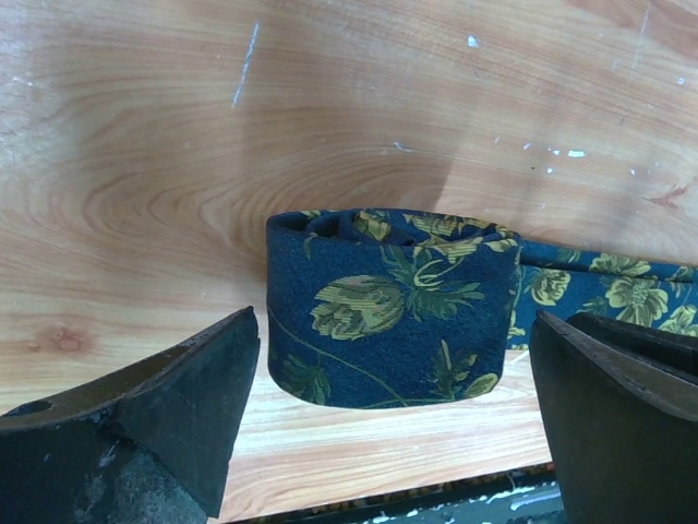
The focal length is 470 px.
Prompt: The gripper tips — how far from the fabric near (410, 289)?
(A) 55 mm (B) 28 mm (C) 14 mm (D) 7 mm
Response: B

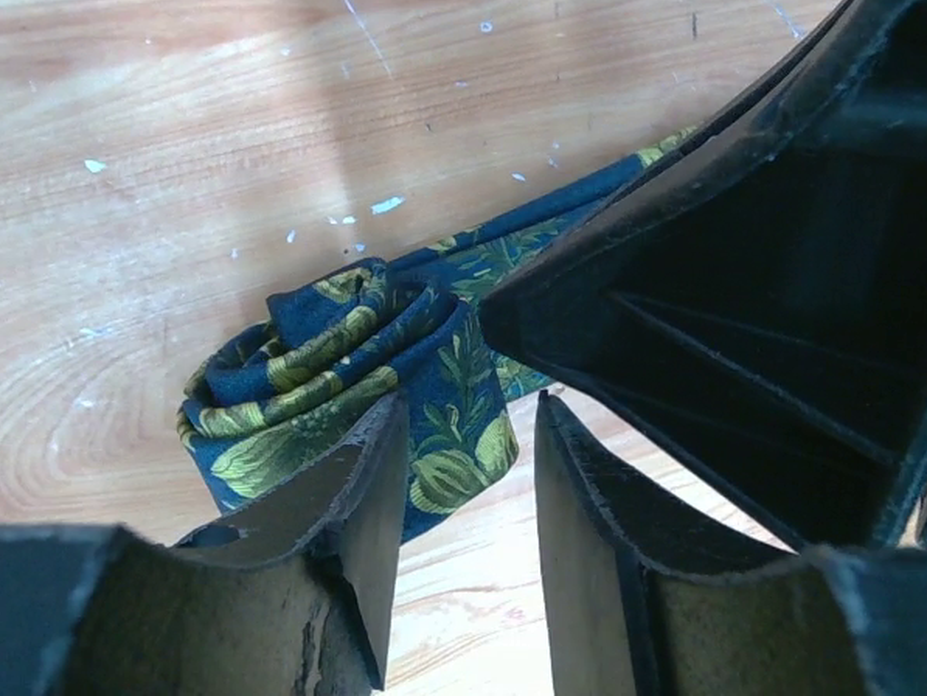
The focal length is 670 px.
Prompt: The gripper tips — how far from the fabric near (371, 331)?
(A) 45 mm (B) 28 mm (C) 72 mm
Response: B

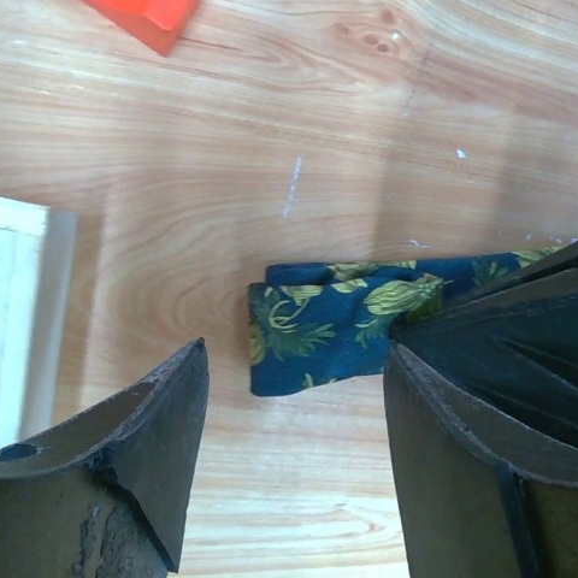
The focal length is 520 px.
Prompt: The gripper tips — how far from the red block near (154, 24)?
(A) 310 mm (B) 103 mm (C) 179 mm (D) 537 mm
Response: B

